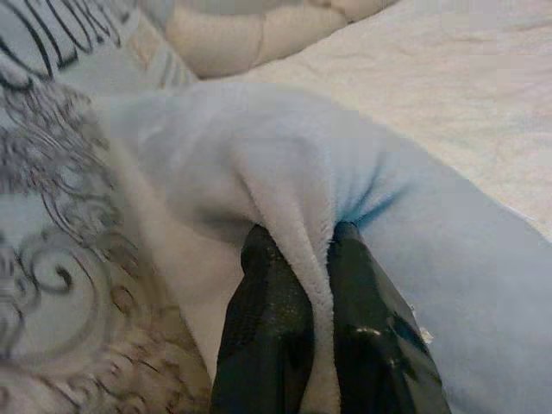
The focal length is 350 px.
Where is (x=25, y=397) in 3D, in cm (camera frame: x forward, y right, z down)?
(12.9, -9.4, 7.1)

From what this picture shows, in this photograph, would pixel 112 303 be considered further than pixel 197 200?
Yes

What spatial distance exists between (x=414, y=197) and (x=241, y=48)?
906 millimetres

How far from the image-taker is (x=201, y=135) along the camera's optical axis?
13.9 cm

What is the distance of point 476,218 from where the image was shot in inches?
4.19

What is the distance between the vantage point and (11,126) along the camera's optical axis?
0.189m

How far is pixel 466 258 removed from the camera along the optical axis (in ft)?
0.316

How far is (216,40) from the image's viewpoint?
0.878 m

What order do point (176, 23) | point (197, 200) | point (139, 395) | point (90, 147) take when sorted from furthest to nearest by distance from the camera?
point (176, 23) → point (90, 147) → point (139, 395) → point (197, 200)

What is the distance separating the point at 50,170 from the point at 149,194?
77 millimetres

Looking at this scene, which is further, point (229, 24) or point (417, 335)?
point (229, 24)

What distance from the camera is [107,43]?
359 millimetres

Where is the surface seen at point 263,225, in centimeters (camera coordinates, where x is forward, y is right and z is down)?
(8.0, -0.4, 0.4)

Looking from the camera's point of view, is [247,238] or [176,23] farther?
[176,23]

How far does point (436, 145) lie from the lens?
1.466 feet

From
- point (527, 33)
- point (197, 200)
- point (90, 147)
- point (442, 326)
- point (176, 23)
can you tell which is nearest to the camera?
point (442, 326)

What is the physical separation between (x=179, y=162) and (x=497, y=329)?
0.404ft

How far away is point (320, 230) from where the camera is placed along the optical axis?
7.3 cm

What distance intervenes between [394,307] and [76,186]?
0.654ft

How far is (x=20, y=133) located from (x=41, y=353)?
12.1cm

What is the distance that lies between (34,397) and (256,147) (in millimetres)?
129

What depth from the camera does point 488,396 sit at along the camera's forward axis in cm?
7.4

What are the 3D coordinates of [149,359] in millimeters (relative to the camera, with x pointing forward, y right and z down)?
(182, -69, 80)
